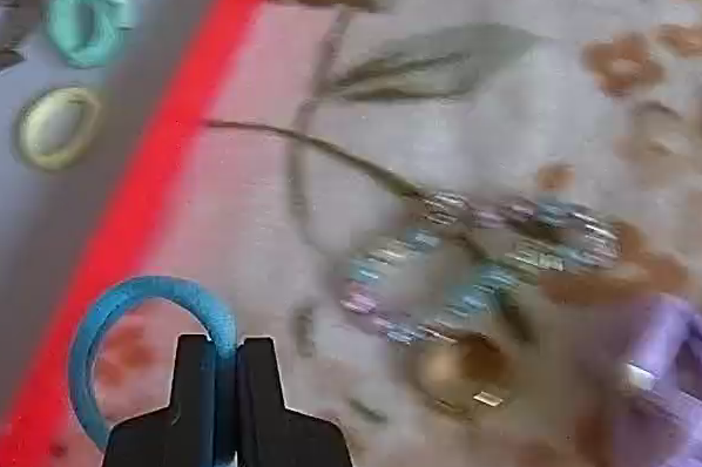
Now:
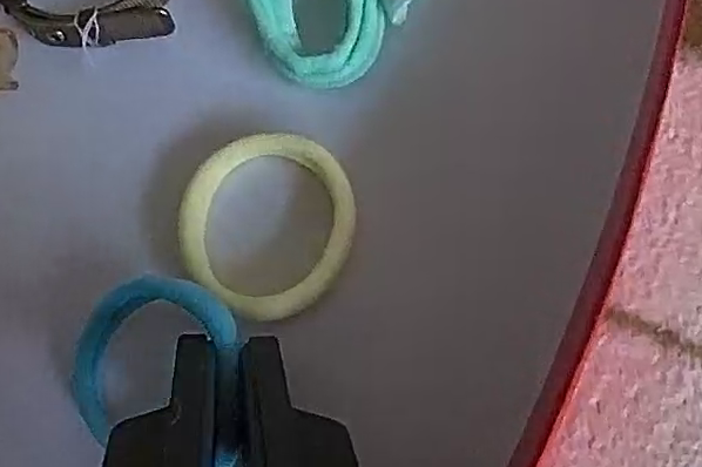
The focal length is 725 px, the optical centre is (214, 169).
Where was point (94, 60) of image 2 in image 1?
out of view
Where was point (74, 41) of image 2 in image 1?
out of view
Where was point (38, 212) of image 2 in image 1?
out of view
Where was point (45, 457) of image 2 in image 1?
out of view
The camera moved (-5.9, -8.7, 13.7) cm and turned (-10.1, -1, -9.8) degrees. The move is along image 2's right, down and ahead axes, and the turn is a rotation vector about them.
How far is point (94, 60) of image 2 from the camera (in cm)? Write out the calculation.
In image 1: out of view, so can't triangulate
Depth ≈ 17.9 cm
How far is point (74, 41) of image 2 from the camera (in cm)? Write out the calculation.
In image 1: out of view, so can't triangulate
Depth ≈ 18.1 cm
